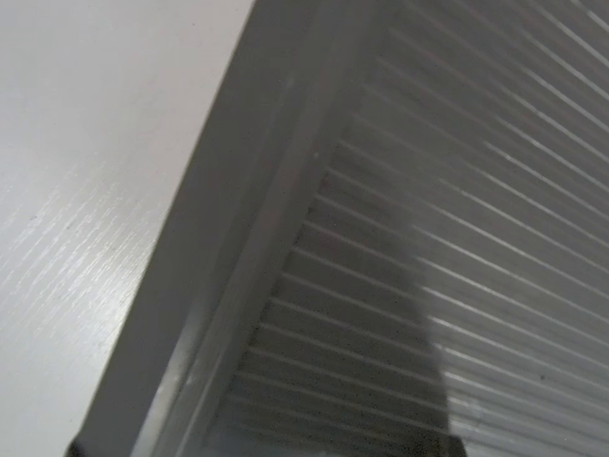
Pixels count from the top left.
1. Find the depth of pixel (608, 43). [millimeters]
I'd estimate 69 mm.
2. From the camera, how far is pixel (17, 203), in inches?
I'd estimate 7.3 in.
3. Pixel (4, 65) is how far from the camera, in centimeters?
That's 17.0 cm.
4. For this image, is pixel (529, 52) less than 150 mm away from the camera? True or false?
true
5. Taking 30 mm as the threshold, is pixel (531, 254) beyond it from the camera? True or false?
true
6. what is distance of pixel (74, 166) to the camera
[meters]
Maybe 0.182 m.
